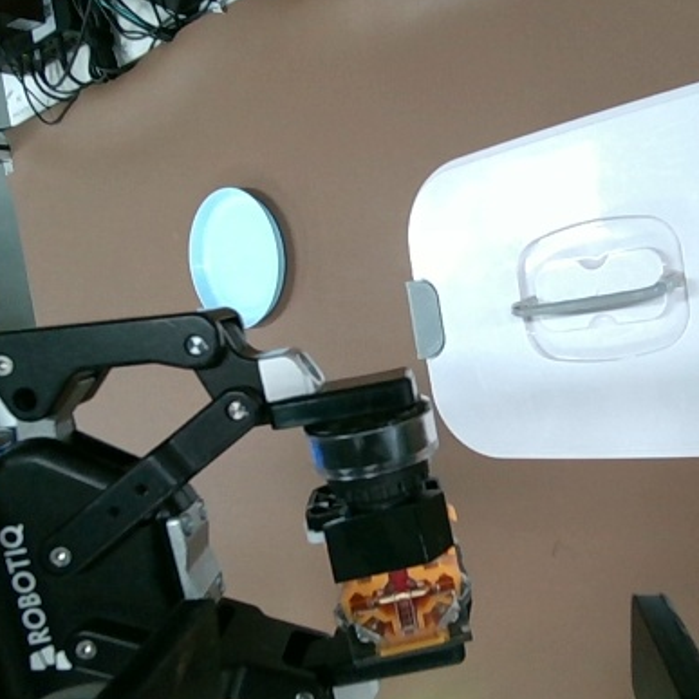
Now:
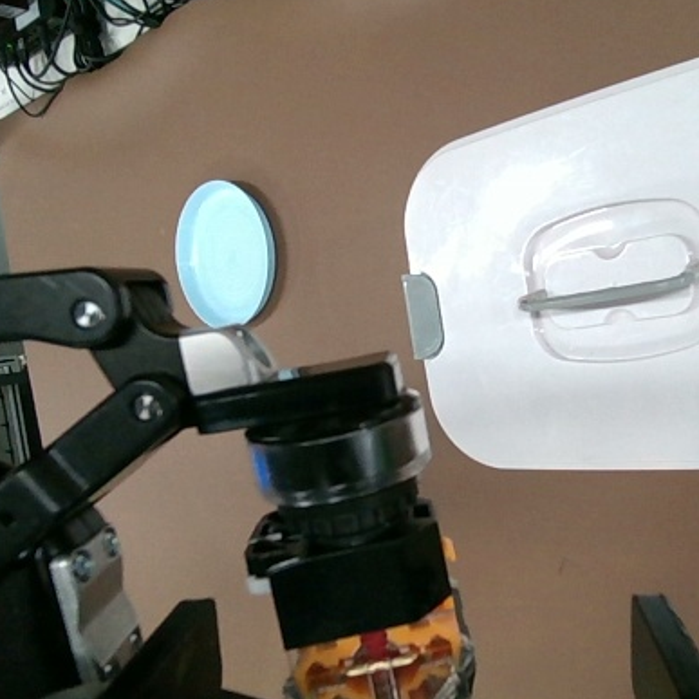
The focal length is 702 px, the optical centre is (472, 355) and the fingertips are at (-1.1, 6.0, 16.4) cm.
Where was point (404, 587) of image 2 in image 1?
[420, 538]
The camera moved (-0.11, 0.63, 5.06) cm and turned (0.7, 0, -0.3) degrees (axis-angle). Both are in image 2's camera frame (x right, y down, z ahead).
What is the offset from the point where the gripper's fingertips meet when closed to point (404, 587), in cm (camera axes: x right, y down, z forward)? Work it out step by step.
In image 1: (420, 538)
Lens distortion: small
Corrected for the turn = (420, 538) rotated by (-0.7, 0, 0.3) degrees = (419, 547)
Shift in y = 547 - 587 = -40 px
Pixels from centre = 547 - 355 = 192 px
Depth = (focal length * move down - pixels from centre * move ahead) / shift = (702 * 0.63 - 192 * 5.06) / (-40) = (442.26 - 971.52) / (-40) = -529.26 / (-40) = 13.2 cm
Right of the camera = (x - centre x) * depth / focal length = (404 - 472) * 13.2 / 702 = -1.3 cm
Down from the camera = (y - centre y) * depth / focal length = (587 - 355) * 13.2 / 702 = 4.4 cm
From the fingertips = (right, down, depth) - fingertips = (-1.3, 4.4, 13.2) - (-1.1, 6.0, 16.4) = (-0.2, -1.6, -3.2) cm
Between the fingers? no
